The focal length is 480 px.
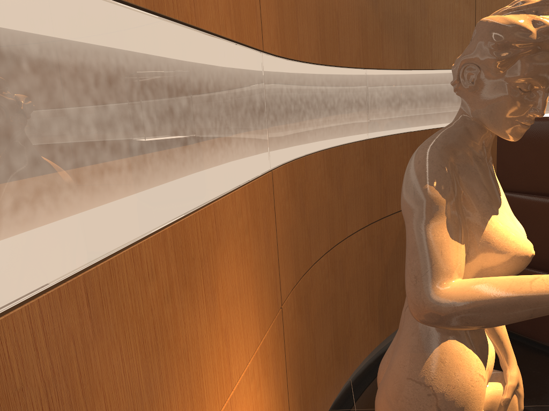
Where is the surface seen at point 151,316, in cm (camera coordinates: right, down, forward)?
(-22, 20, 87)

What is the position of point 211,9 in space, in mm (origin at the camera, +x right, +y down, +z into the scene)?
(-154, -480, 1165)

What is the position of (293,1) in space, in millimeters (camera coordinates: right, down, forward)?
(78, -832, 1939)

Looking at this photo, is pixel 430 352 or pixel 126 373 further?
pixel 430 352

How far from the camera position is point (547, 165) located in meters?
2.89

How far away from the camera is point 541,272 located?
3055 mm

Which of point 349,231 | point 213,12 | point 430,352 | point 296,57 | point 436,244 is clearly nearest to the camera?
point 436,244

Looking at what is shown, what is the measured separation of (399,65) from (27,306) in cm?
285

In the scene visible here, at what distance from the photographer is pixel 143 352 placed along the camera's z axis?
0.84m

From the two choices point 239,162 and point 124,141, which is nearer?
point 124,141

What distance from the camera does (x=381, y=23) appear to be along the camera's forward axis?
2.82 meters

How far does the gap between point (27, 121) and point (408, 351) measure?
80 centimetres

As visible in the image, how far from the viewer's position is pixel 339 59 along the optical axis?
8.04 feet

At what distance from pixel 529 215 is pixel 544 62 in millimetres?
2460

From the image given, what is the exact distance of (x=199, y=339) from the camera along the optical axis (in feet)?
3.48

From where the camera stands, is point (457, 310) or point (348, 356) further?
point (348, 356)

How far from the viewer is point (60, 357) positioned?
64 cm

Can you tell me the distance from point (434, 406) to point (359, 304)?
1.94 meters

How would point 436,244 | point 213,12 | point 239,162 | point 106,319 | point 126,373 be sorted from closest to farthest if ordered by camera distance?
point 106,319 → point 126,373 → point 436,244 → point 213,12 → point 239,162

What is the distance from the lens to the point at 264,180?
1.59m

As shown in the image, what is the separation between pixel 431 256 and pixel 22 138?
0.68m

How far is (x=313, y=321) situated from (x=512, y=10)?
1644 mm

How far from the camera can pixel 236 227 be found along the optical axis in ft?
4.31
